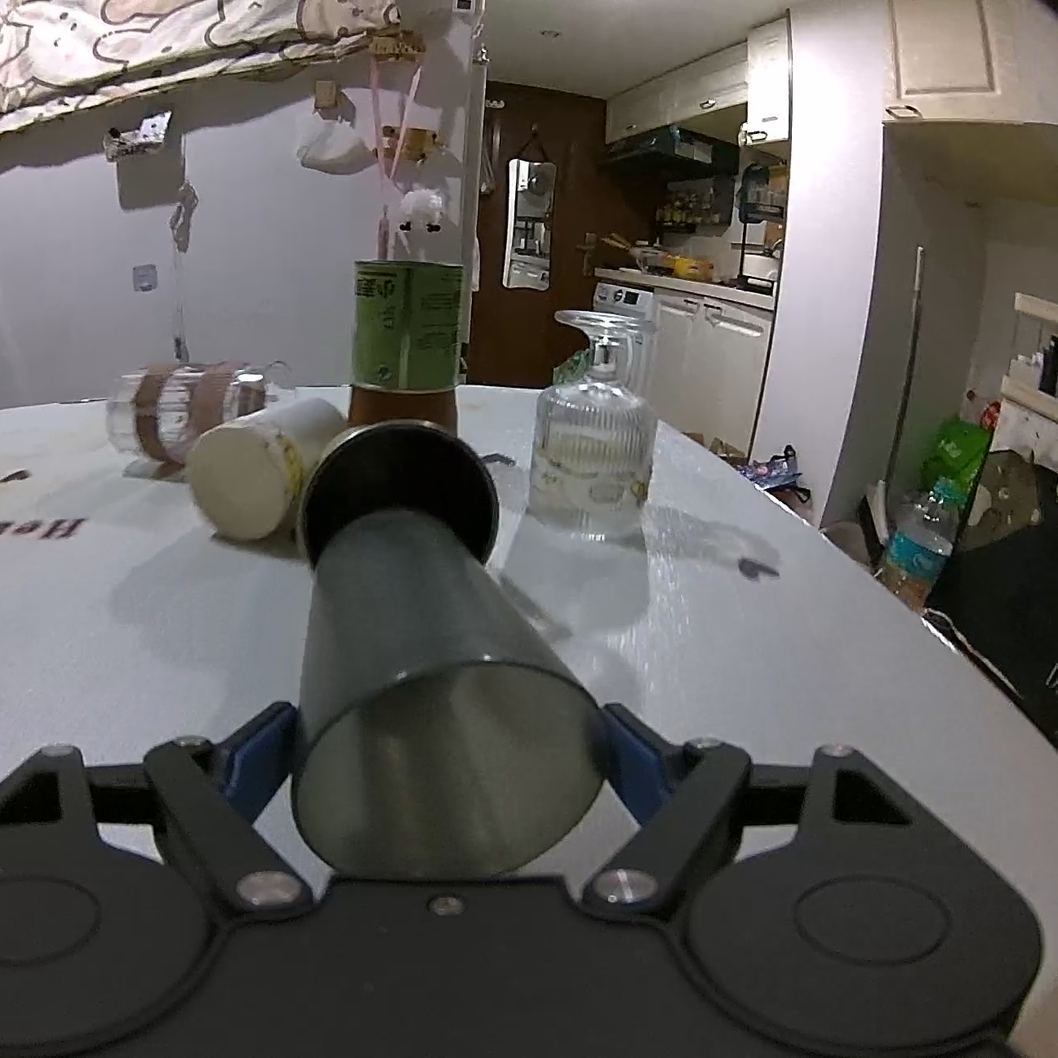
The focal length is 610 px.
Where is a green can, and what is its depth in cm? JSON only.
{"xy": [409, 304], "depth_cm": 34.2}
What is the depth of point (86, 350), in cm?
107.8
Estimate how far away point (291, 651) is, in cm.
23.6
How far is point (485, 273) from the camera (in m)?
3.065
